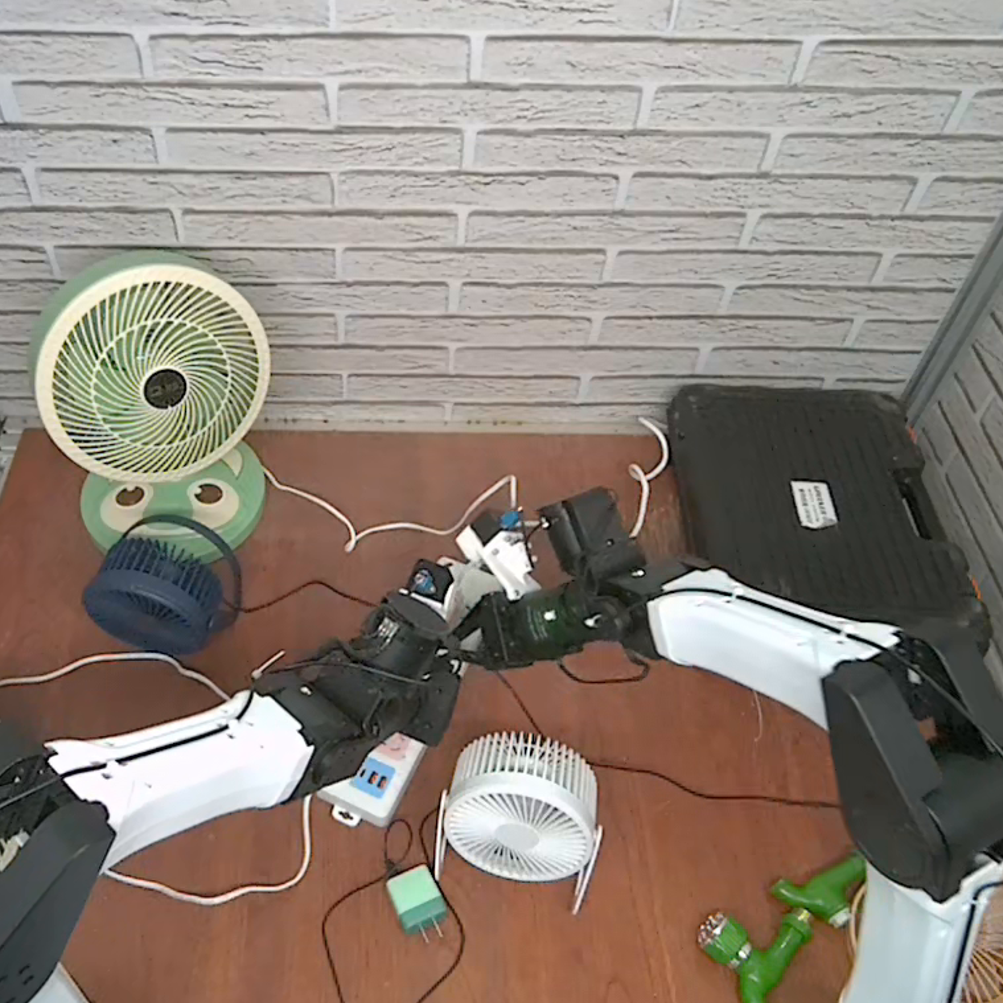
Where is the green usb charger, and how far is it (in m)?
(416, 886), 0.850 m
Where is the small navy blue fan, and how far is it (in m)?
(143, 595), 0.922 m
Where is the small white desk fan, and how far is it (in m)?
(522, 805), 0.787 m
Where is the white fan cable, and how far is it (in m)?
(40, 668), 1.010 m
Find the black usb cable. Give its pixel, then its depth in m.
(386, 879), 0.849 m
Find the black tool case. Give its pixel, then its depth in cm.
(825, 488), 107.7 cm
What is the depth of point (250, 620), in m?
1.055
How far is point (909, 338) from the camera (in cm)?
115.7
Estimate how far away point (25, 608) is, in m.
1.060
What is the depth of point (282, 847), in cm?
89.1
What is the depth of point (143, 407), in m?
0.939
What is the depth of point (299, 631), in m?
1.031
